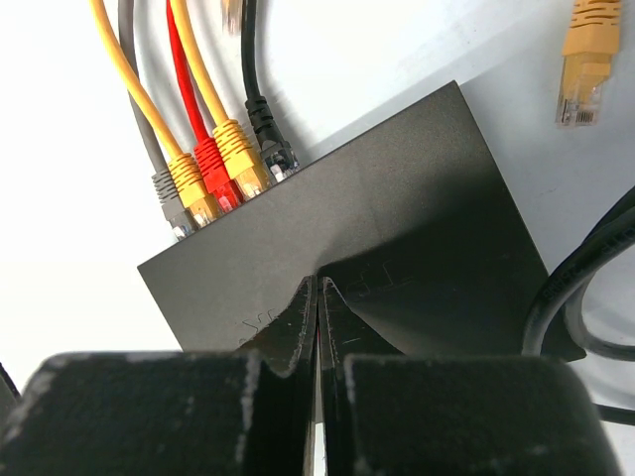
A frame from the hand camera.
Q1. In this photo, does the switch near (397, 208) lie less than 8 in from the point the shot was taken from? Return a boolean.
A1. true

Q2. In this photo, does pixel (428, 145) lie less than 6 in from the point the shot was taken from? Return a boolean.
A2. true

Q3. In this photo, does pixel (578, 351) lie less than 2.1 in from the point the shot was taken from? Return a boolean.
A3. false

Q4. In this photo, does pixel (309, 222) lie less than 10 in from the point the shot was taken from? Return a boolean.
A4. true

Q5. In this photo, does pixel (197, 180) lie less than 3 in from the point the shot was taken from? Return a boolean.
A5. false

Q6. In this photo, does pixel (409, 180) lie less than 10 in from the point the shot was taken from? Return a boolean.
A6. true

